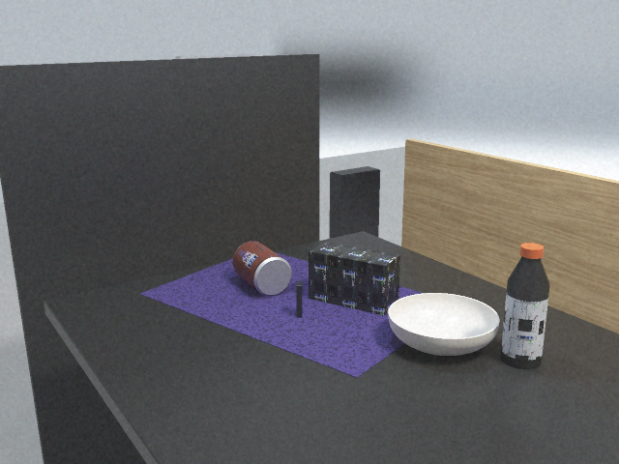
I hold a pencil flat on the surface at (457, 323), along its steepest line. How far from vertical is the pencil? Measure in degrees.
59
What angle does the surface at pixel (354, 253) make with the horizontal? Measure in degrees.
0
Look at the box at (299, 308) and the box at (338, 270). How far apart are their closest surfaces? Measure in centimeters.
5
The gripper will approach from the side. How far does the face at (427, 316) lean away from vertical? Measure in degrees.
52
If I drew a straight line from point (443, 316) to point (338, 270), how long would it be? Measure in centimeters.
19
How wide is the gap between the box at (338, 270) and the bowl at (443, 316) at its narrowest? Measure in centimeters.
4
